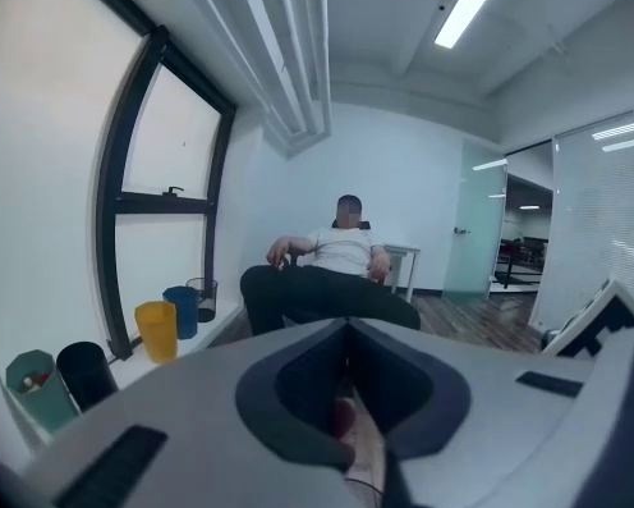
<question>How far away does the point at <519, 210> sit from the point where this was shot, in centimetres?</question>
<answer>238.7</answer>
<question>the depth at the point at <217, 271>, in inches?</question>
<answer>63.4</answer>
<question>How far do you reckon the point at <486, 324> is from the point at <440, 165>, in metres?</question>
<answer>2.050</answer>
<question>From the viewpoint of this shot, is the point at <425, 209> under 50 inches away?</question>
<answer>No</answer>
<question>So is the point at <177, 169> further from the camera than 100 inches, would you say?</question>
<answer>No</answer>
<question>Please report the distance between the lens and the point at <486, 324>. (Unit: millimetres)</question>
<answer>1589</answer>
